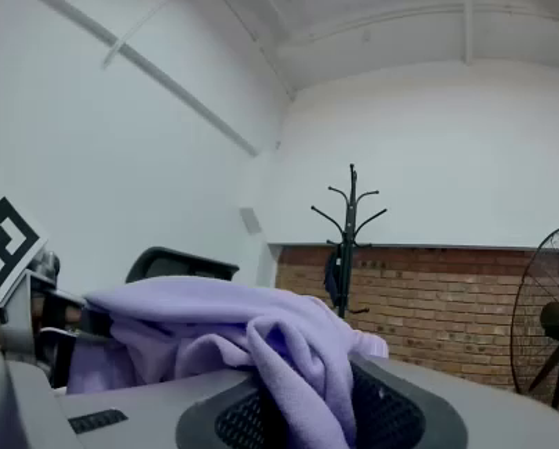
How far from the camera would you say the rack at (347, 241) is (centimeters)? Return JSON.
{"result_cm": 94.9}
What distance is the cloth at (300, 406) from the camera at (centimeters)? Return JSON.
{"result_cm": 6.6}
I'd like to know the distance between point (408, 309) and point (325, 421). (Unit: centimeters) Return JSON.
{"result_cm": 126.7}
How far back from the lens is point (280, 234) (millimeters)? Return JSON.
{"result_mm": 1603}
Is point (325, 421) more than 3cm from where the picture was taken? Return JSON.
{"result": true}
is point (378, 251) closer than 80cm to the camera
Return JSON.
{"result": false}
